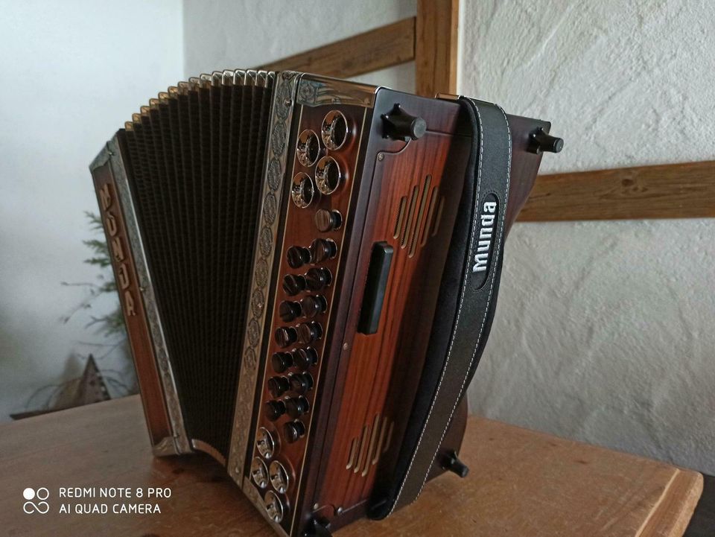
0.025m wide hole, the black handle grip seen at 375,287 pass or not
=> Yes.
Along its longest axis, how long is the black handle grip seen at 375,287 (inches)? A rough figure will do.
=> 3in.
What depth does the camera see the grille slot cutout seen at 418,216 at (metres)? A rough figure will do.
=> 0.57m.
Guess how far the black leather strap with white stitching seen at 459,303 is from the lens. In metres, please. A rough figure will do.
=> 0.59m.
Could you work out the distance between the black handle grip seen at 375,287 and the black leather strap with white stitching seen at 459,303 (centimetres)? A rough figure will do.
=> 7cm.
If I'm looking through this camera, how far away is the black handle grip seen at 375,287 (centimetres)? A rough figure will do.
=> 56cm.
